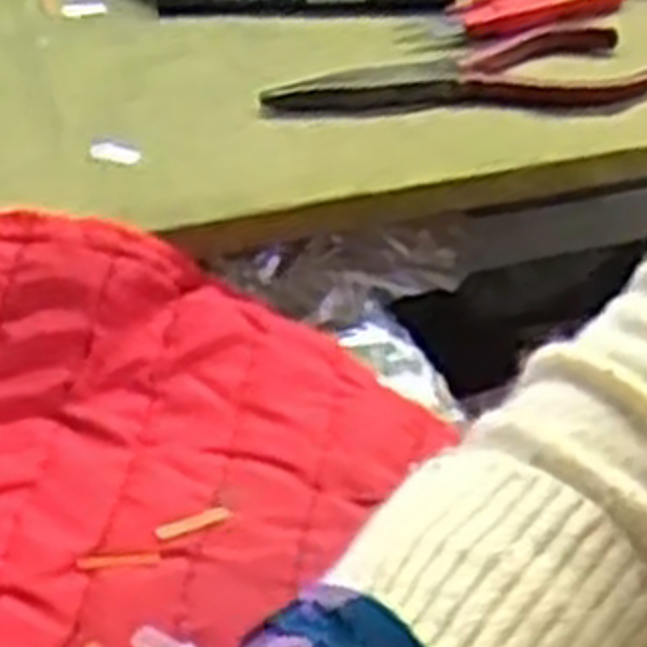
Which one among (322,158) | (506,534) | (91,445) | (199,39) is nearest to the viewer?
(506,534)

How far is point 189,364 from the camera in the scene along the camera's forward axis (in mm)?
502

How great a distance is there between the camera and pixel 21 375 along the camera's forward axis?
0.488 meters

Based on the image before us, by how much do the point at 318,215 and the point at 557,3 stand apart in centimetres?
18.6

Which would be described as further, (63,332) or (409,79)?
(409,79)

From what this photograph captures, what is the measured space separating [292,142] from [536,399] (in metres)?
0.214

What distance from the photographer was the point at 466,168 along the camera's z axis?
0.548 meters

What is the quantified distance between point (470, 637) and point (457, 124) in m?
0.297

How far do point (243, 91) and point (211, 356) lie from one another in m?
0.133

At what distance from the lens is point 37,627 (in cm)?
41.8

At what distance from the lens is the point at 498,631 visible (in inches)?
12.38

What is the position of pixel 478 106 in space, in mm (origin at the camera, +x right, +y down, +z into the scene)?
(60, -85, 587)

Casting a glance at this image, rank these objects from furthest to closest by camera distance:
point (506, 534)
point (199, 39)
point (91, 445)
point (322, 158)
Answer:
1. point (199, 39)
2. point (322, 158)
3. point (91, 445)
4. point (506, 534)

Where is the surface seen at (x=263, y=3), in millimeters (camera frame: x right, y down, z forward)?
(-26, -138, 654)

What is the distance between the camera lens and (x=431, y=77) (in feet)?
1.954

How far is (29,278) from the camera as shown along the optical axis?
1.620ft

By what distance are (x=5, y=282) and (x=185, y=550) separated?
0.109m

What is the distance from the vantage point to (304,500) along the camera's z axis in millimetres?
462

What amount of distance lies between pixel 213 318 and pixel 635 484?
0.660ft

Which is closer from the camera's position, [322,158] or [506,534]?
[506,534]

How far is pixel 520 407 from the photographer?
0.383m

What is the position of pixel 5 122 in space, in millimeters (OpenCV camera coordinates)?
(-118, -75, 579)

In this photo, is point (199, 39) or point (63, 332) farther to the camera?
point (199, 39)
